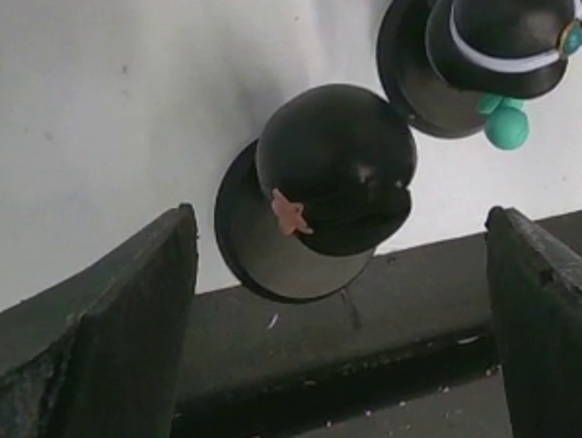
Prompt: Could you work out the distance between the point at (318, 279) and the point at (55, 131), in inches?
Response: Looks like 2.9 in.

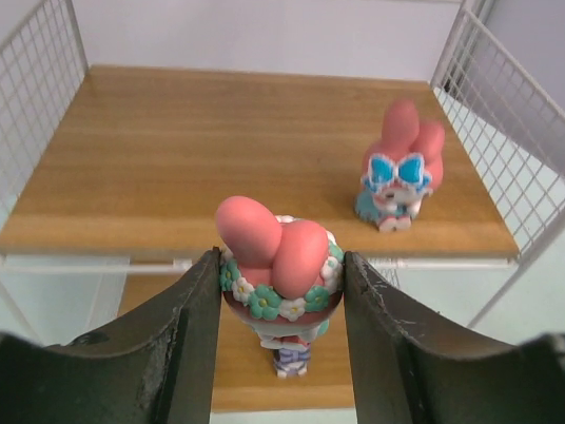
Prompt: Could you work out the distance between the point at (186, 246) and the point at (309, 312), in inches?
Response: Looks like 4.3 in.

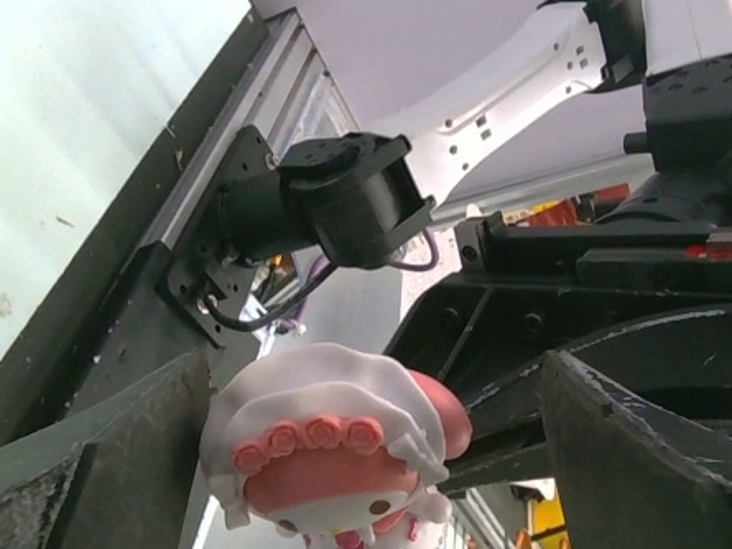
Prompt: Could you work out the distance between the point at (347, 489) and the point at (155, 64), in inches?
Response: Looks like 16.5 in.

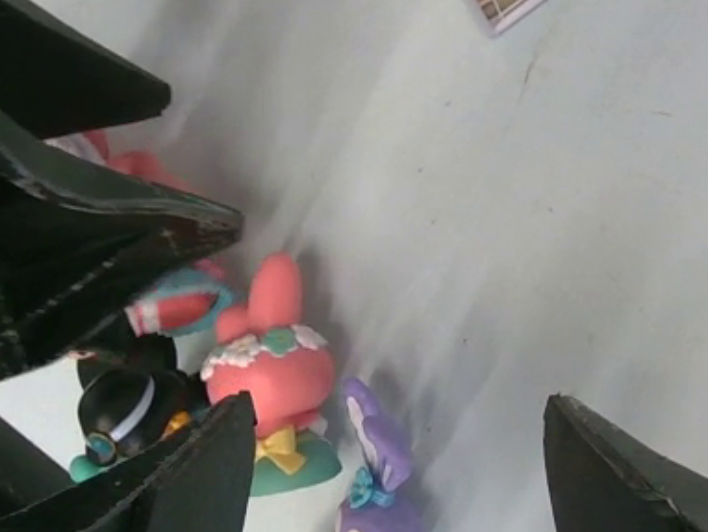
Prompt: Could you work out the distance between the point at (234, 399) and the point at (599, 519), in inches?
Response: Looks like 2.7 in.

